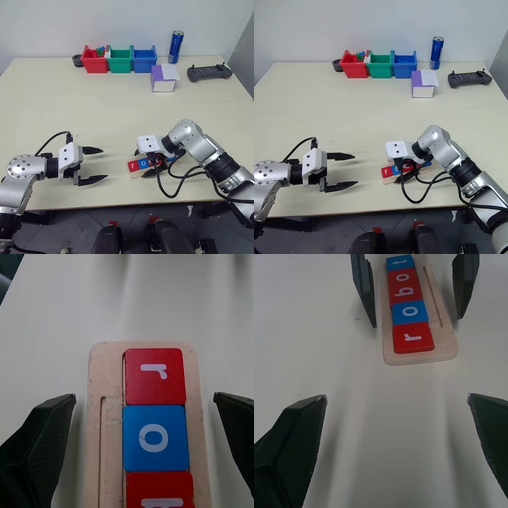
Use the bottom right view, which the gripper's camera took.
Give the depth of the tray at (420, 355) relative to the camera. 18 cm.
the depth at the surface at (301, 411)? 8 cm.
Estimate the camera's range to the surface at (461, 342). 19 cm.
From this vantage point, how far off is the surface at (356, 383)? 18 cm.
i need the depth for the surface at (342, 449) 15 cm.
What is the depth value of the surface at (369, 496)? 13 cm.
